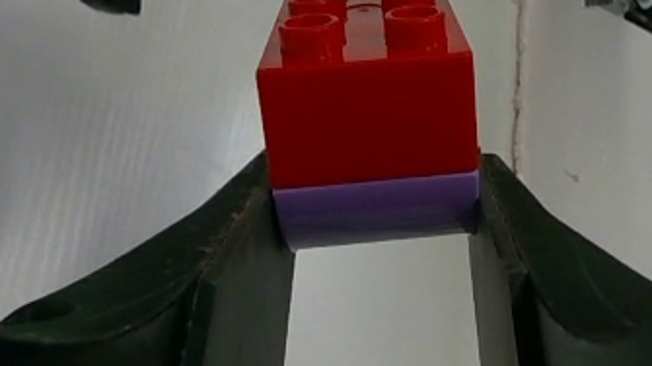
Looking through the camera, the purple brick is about 4.7 inches away.
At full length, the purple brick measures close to 1.2 inches.
